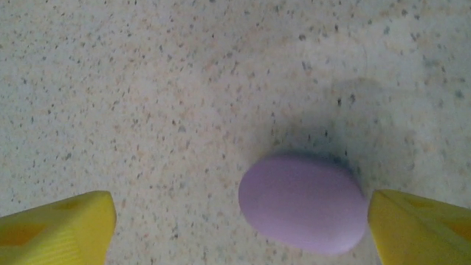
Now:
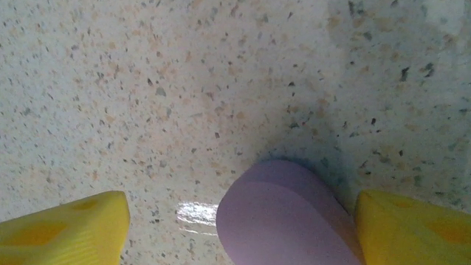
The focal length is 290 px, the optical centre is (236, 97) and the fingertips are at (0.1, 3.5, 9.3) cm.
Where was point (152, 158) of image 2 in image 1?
[173, 181]
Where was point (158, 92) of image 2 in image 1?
[180, 129]
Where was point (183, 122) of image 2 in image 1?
[199, 150]
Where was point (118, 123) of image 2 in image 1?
[147, 157]
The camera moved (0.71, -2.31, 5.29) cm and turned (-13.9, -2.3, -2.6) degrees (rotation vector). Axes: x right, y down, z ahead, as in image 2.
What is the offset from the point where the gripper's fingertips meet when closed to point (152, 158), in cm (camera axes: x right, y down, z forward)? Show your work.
Same point in image 1: (173, 181)
Lens distortion: small
Without the rotation = (173, 181) rotated by (13.9, 2.3, 2.6) degrees = (185, 106)
Parallax in y = 106 - 158 = -52 px
Pixels from centre = 106 - 97 = 9 px
Depth = (focal length · move down - pixels from centre · move ahead) / parallax = (290 · (-2.31) - 9 · 5.29) / (-52) = (-669.9 - 47.61) / (-52) = -717.51 / (-52) = 13.8 cm
Right of the camera = (x - centre x) · depth / focal length = (152 - 236) · 13.8 / 290 = -4.0 cm
Down from the camera = (y - centre y) · depth / focal length = (158 - 97) · 13.8 / 290 = 2.9 cm
Offset = (right, down, depth) - fingertips = (-4.0, 2.9, 13.8) - (0.1, 3.5, 9.3) = (-4.1, -0.6, 4.5) cm
Between the fingers? no
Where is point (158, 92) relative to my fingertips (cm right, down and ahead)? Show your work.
Same point in image 1: (180, 129)
Lens distortion: small
Without the rotation = (180, 129) rotated by (13.9, 2.3, 2.6) degrees = (192, 56)
Parallax in y = 56 - 92 = -36 px
Pixels from centre = 56 - 97 = -41 px
Depth = (focal length · move down - pixels from centre · move ahead) / parallax = (290 · (-2.31) - (-41) · 5.29) / (-36) = (-669.9 - (-216.89)) / (-36) = -453.01 / (-36) = 12.6 cm
Right of the camera = (x - centre x) · depth / focal length = (158 - 236) · 12.6 / 290 = -3.4 cm
Down from the camera = (y - centre y) · depth / focal length = (92 - 97) · 12.6 / 290 = -0.2 cm
Offset = (right, down, depth) - fingertips = (-3.4, -0.2, 12.6) - (0.1, 3.5, 9.3) = (-3.5, -3.7, 3.3) cm
Between the fingers? no
